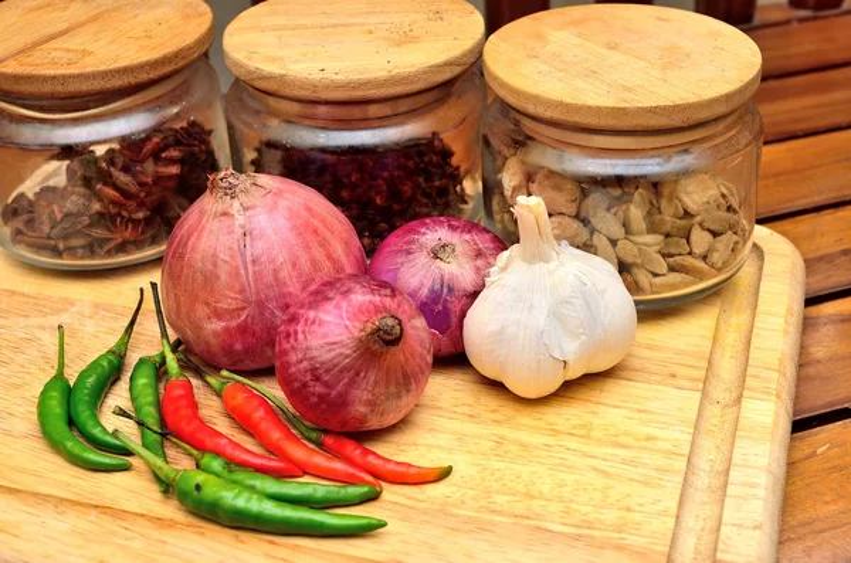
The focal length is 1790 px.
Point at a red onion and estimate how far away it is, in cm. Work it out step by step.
Location: (250, 264)
Endpoints: (182, 338), (316, 192)
Apparent size = sqrt((316 - 182)^2 + (338 - 192)^2) = 198 px
True size: about 6.2 cm
Depth = focal length * true size / apparent size = 1790 * 6.2 / 198 = 56.1 cm
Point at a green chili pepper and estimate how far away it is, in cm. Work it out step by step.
Location: (248, 504)
Endpoints: (112, 433), (382, 526)
Apparent size = sqrt((382 - 112)^2 + (526 - 433)^2) = 286 px
True size: about 8.0 cm
Depth = focal length * true size / apparent size = 1790 * 8.0 / 286 = 50.1 cm
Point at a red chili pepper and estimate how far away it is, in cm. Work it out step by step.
Location: (349, 447)
Endpoints: (221, 376), (443, 478)
Apparent size = sqrt((443 - 221)^2 + (478 - 376)^2) = 244 px
True size: about 7.1 cm
Depth = focal length * true size / apparent size = 1790 * 7.1 / 244 = 52.1 cm
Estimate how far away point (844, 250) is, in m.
0.65
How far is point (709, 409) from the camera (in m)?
0.55
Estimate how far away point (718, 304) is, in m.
0.59
